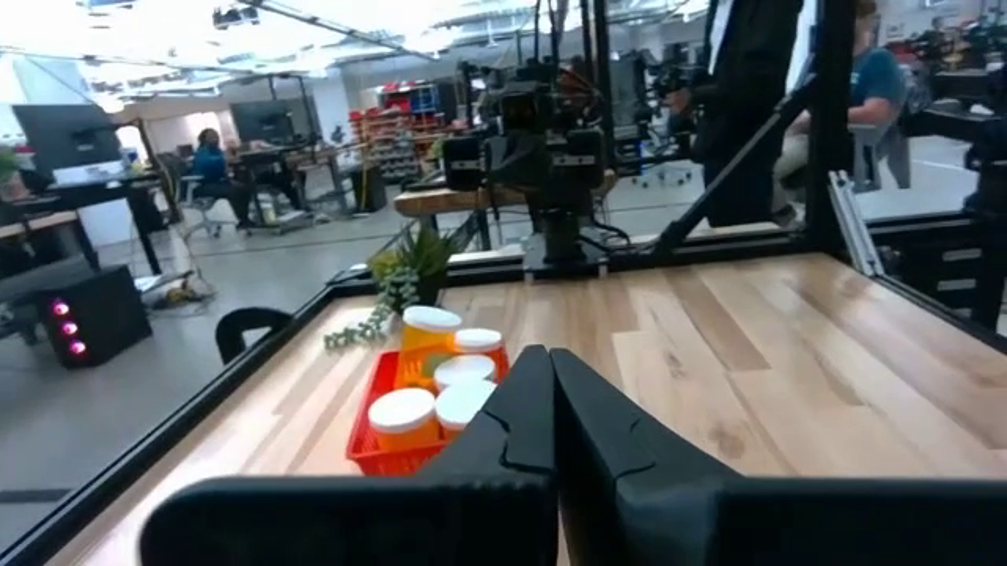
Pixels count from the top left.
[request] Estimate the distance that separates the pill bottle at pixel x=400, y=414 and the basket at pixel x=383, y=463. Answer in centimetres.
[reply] 3.2
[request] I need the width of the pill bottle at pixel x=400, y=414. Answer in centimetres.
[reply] 4.0
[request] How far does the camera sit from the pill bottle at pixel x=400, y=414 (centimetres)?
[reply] 33.2
